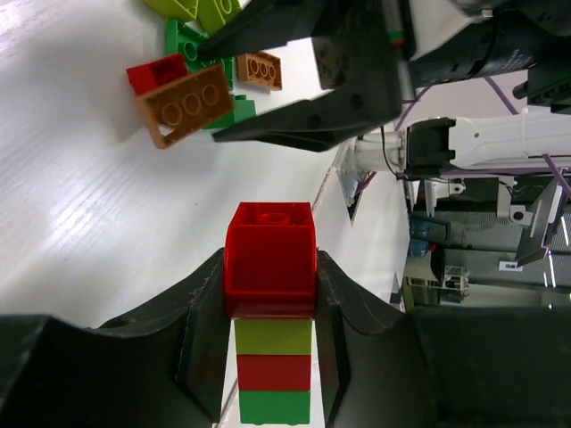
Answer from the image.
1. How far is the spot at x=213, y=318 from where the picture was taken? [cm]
10.3 cm
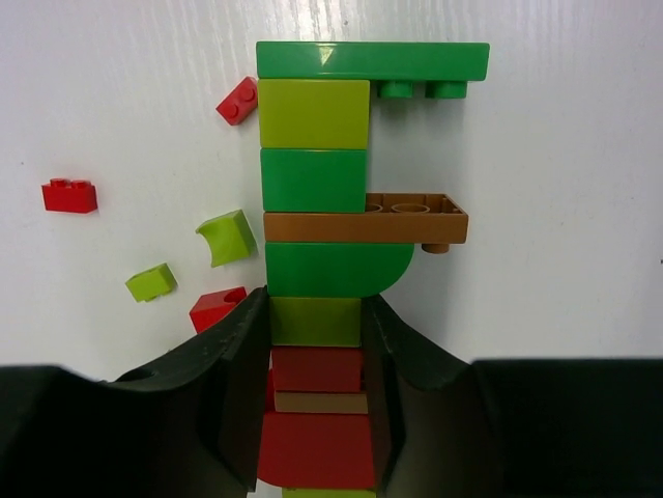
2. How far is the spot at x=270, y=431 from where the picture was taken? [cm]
15.3 cm
